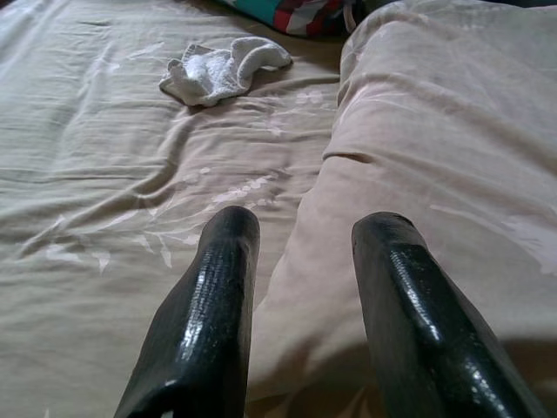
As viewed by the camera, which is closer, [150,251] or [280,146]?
[150,251]

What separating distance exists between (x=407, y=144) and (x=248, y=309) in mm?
248

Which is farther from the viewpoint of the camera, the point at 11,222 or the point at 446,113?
the point at 11,222

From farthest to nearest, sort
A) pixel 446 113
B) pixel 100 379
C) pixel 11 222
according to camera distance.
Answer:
pixel 11 222, pixel 446 113, pixel 100 379

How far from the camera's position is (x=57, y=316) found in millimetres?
285

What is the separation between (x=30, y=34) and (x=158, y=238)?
1.888 ft

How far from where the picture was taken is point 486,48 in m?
0.401

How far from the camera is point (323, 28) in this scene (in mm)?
638

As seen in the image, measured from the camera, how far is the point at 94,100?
51.7cm

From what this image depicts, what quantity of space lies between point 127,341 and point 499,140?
0.328 m

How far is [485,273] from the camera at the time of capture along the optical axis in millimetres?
175

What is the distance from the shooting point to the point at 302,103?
0.538 meters

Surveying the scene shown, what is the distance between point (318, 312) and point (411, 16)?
45.6cm

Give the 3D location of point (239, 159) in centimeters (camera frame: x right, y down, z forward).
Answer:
(-5.7, -6.3, 44.7)

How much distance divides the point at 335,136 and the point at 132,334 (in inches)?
9.99

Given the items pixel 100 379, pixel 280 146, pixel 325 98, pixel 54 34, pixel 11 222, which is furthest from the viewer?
pixel 54 34

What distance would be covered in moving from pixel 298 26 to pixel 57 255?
0.539 m

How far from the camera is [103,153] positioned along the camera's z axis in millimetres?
439

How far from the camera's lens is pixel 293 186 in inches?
16.46

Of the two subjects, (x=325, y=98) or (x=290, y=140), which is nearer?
(x=290, y=140)

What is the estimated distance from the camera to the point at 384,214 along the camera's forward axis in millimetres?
99

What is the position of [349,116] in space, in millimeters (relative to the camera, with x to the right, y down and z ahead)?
(67, -97, 366)

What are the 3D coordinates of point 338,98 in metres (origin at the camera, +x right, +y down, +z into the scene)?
(0.073, -0.149, 0.476)
